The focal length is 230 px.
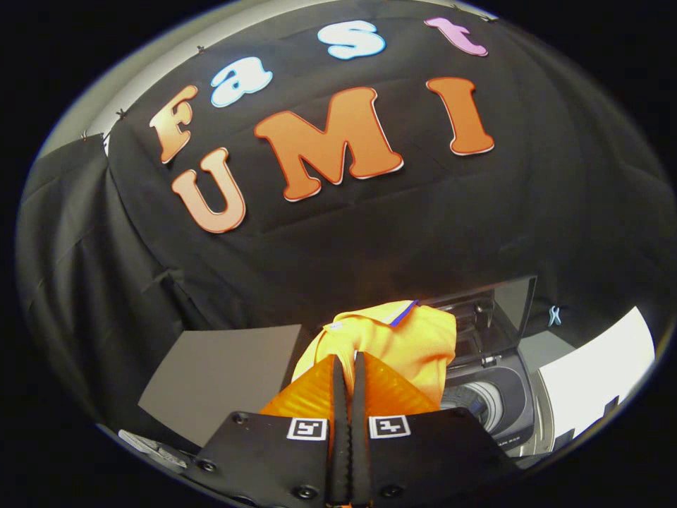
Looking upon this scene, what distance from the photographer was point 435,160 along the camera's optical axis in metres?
0.593

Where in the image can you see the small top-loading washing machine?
(501, 416)

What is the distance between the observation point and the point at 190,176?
2.199ft

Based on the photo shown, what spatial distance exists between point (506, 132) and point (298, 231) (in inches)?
33.18

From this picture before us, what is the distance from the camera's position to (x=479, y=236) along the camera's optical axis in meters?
0.702

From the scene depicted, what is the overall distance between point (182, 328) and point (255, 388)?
0.776 meters

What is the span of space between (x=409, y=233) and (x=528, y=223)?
1.683 ft

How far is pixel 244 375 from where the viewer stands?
0.314 metres

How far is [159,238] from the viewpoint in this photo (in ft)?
2.564

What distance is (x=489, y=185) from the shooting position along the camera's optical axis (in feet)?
1.983

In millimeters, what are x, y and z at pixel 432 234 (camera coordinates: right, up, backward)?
(318, 77, -722)

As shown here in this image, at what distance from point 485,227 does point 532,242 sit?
28.2cm

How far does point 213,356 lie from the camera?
378 mm

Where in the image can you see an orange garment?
(403, 342)

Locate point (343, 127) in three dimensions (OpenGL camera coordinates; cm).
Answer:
(1.1, 42.6, -56.7)

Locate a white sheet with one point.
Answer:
[596, 374]

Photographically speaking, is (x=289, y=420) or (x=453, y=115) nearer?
(x=289, y=420)

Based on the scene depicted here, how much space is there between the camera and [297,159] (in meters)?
0.630

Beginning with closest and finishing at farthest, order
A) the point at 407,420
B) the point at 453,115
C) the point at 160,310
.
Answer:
the point at 407,420
the point at 453,115
the point at 160,310

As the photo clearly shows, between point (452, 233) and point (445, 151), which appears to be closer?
point (445, 151)

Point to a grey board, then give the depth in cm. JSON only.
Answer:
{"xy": [223, 377], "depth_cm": 31.7}
